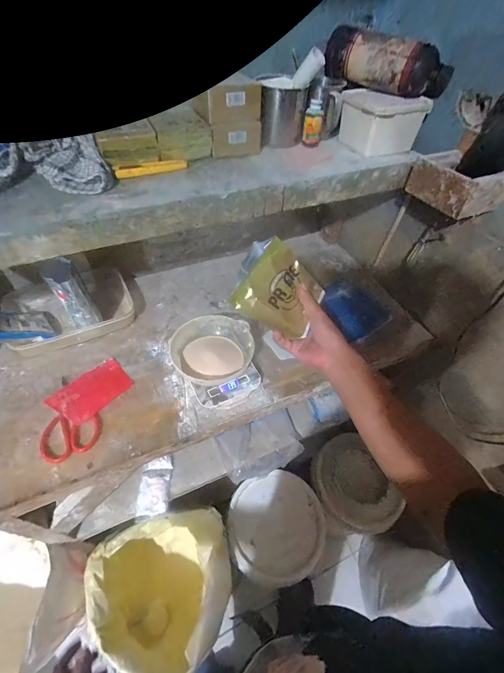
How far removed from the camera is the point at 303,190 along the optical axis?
588 millimetres

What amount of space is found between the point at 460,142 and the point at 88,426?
0.919 m

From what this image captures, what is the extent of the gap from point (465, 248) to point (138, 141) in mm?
693

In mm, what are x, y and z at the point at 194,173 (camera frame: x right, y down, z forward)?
(-107, -306, 583)

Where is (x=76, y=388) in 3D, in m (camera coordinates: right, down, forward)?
(-0.362, 0.107, 0.638)

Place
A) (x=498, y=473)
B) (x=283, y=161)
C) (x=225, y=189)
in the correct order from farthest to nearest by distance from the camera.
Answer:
1. (x=498, y=473)
2. (x=283, y=161)
3. (x=225, y=189)

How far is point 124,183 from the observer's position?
552 millimetres

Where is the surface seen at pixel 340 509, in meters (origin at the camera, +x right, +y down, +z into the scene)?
(0.296, 0.580, 1.042)

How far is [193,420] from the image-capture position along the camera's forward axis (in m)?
0.615

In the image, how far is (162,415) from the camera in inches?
25.07

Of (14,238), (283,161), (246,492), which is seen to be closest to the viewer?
(14,238)

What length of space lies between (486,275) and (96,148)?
2.610 ft

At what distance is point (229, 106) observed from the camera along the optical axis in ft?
1.870

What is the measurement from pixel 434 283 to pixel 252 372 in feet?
1.653

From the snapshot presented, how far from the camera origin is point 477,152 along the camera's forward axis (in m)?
0.570

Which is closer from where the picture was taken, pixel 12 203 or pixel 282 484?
pixel 12 203

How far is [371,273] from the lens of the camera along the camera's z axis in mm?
946

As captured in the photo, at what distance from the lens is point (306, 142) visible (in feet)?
2.217

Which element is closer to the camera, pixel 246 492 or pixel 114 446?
pixel 114 446

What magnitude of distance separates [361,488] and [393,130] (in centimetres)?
99.0

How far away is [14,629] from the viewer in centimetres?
81.1

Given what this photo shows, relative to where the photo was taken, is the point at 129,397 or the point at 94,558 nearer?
the point at 129,397

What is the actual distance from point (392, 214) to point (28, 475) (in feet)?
3.184
